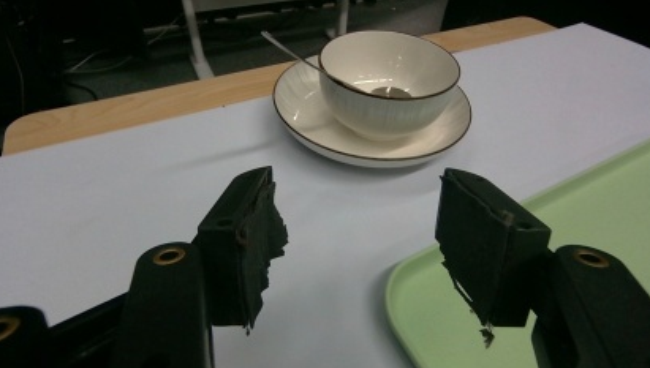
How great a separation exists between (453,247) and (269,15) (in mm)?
2274

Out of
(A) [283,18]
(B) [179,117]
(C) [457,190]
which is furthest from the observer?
(A) [283,18]

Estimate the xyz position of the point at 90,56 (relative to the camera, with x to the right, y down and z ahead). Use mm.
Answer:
(-1125, -617, 1639)

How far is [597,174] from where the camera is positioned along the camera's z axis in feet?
0.959

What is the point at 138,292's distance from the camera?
6.0cm

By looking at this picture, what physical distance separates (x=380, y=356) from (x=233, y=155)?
197 millimetres

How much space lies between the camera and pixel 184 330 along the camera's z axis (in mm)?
53

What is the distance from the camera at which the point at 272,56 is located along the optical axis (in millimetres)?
1729

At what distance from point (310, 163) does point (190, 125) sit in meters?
0.125

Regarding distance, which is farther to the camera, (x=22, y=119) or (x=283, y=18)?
(x=283, y=18)

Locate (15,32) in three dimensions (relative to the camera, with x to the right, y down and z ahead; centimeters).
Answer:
(-94.6, -46.4, 104.5)

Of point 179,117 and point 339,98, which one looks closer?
point 339,98

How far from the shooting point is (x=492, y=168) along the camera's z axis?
0.993 ft

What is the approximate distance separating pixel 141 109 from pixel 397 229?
0.303m

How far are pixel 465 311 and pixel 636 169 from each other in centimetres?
23.8

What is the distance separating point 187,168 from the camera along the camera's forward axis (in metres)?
0.286

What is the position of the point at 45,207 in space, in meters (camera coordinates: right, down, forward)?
(-0.206, 0.017, 0.251)

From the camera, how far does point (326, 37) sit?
6.248 ft

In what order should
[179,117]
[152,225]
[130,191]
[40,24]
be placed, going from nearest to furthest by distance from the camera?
[152,225], [130,191], [179,117], [40,24]

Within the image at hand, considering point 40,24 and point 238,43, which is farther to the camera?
point 238,43

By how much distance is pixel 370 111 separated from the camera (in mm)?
253

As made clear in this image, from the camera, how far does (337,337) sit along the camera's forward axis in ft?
0.644

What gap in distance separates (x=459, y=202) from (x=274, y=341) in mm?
146
